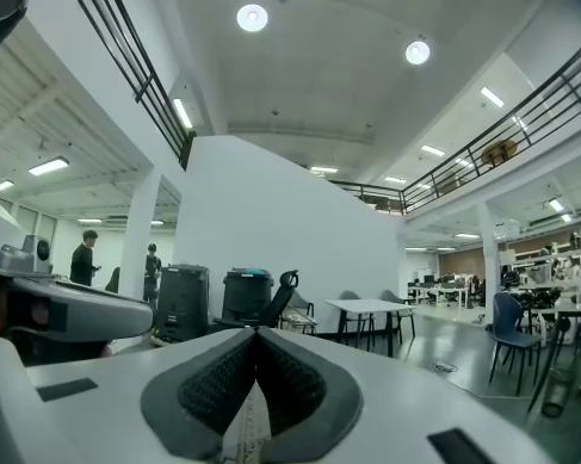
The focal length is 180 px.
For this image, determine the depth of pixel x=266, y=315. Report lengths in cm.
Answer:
About 152.3 cm.
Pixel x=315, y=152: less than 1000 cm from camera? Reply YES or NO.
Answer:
YES.
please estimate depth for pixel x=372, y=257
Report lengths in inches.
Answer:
About 121.9 in.
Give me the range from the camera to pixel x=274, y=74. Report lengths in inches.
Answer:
About 160.7 in.
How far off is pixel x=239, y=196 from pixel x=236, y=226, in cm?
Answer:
About 51.9 cm.
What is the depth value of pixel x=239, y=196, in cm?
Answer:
About 286.5 cm.
